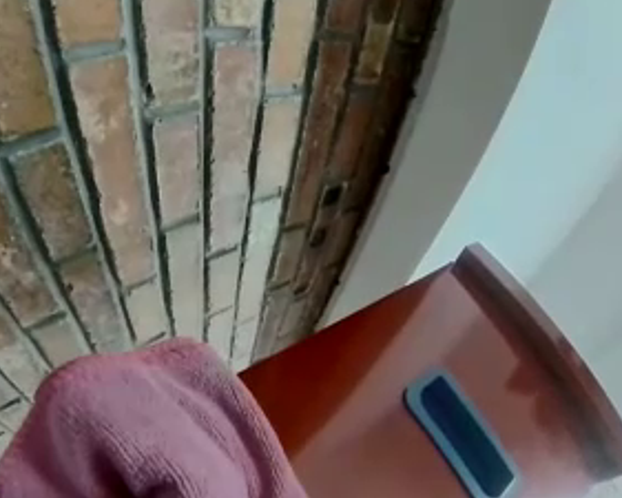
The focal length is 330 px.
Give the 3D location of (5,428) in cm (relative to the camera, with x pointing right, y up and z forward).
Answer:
(-43.5, -23.3, 29.9)

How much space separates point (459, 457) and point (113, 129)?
326 millimetres

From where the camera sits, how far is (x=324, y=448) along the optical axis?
0.426 ft

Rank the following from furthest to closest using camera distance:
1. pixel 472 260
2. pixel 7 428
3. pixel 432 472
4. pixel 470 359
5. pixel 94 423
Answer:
pixel 7 428 → pixel 472 260 → pixel 470 359 → pixel 432 472 → pixel 94 423

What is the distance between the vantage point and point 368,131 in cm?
47.8

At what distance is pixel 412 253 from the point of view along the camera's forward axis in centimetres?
49.7

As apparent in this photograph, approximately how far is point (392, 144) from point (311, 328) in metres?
0.440

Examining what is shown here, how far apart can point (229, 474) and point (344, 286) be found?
0.555 m

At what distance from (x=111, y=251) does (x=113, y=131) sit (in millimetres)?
123

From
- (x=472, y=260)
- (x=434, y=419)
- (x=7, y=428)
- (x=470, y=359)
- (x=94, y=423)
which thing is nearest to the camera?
(x=94, y=423)

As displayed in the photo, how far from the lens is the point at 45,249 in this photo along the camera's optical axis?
0.252 m

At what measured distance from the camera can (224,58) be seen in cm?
28.9

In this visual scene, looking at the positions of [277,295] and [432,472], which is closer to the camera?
[432,472]

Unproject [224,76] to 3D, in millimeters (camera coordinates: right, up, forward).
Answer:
(-68, 159, 300)

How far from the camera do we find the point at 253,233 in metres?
0.450

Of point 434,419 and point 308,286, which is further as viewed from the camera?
point 308,286

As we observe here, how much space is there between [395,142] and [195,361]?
19.37 inches

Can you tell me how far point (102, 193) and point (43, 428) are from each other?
0.253 m

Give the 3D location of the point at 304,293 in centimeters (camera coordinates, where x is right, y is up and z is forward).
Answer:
(-1.1, -8.3, 65.0)

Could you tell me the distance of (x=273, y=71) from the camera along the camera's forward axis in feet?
1.086

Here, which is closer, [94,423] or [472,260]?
[94,423]

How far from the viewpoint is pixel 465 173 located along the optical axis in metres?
0.412

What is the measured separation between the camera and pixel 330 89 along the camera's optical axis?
39.2 centimetres
